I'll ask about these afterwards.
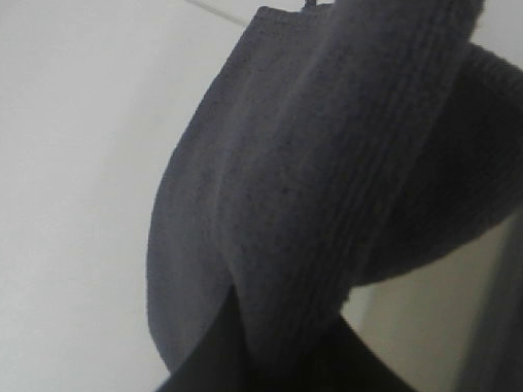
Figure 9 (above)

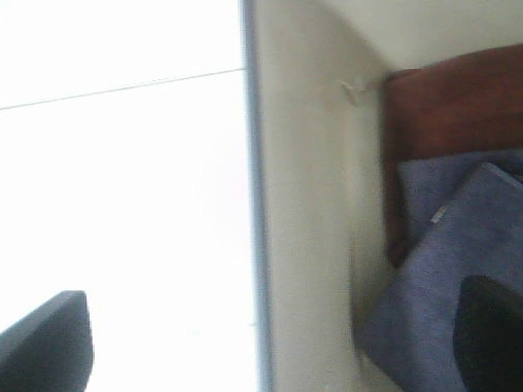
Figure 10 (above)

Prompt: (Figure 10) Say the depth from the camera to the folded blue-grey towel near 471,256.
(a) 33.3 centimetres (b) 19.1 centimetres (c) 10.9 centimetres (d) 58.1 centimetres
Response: a

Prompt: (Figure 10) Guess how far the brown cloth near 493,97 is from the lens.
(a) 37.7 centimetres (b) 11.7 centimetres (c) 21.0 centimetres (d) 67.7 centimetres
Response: a

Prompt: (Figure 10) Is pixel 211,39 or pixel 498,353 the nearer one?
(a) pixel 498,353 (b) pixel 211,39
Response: a

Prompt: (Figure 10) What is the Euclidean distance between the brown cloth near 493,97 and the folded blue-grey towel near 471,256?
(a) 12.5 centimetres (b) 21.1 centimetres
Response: a

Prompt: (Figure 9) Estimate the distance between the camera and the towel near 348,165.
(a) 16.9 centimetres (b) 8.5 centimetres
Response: b

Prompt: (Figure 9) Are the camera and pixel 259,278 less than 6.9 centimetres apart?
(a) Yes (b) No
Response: b

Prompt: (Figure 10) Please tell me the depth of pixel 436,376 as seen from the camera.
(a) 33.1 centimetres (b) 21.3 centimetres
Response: a

